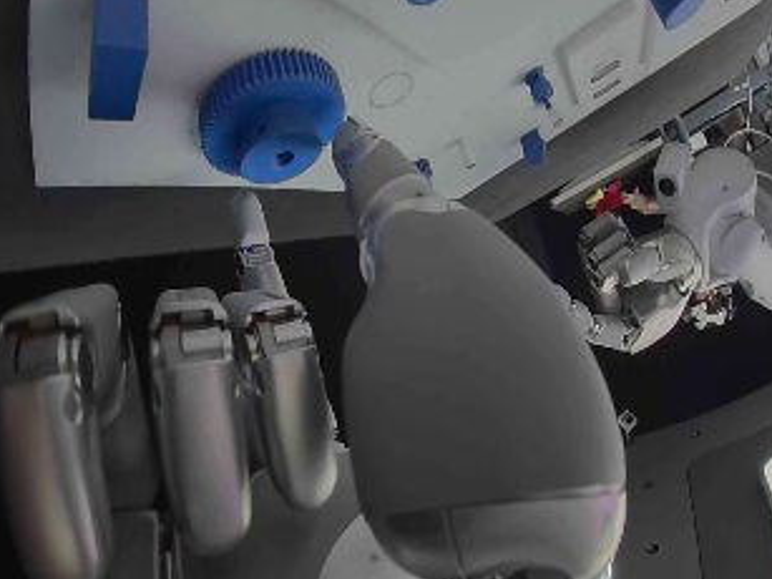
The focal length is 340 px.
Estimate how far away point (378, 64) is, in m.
0.132
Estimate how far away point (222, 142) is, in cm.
12.0
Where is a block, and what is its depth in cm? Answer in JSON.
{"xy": [119, 46], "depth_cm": 5.6}
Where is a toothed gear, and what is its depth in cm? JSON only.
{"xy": [272, 119], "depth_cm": 11.4}
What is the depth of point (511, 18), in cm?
11.2
